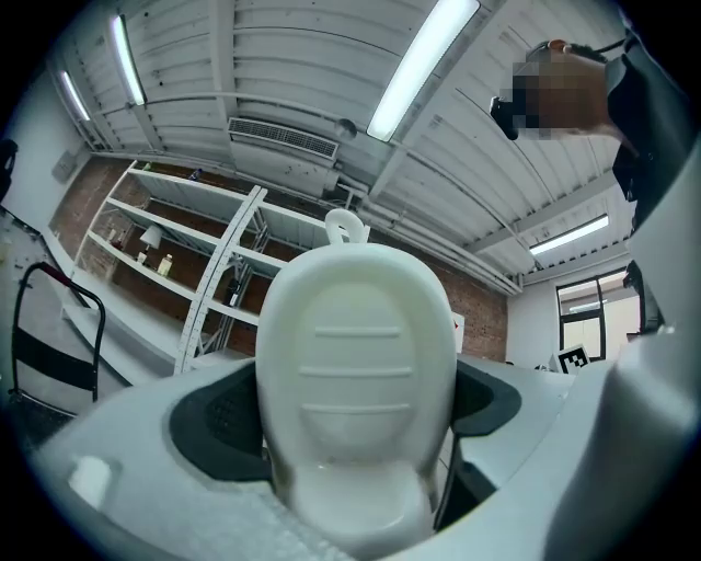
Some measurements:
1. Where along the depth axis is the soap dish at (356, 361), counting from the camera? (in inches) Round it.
The soap dish at (356, 361) sits about 3 inches away.
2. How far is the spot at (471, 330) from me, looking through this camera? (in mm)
2327 millimeters from the camera.
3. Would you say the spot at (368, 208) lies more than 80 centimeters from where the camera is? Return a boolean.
True
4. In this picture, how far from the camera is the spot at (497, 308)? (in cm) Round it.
273 centimeters or so.
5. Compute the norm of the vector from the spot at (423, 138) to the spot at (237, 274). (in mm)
I'd say 2171 millimeters.
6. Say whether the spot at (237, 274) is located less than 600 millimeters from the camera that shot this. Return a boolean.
False
